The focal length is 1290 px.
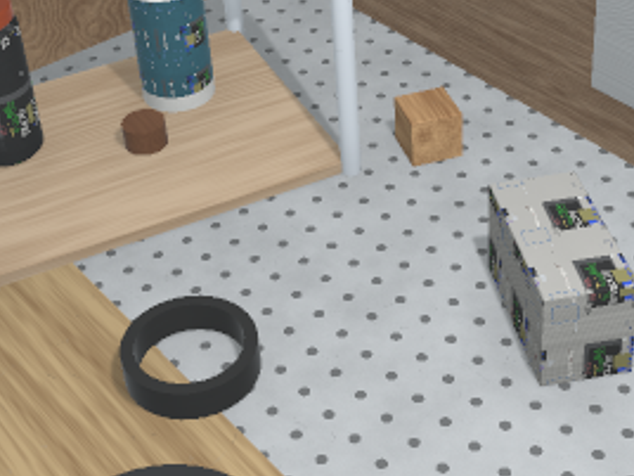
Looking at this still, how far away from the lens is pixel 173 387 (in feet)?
2.820

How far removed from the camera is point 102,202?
1.042 metres

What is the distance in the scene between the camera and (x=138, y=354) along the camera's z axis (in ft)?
2.972

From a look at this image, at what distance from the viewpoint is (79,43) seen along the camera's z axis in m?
1.391

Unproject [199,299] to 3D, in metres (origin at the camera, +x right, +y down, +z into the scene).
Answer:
(-0.083, 0.043, 0.924)

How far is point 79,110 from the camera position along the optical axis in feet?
3.773

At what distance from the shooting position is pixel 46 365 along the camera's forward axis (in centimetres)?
91.6

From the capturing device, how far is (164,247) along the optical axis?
1.011 meters

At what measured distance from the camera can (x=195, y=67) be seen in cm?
111.7

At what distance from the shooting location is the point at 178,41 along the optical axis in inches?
43.04
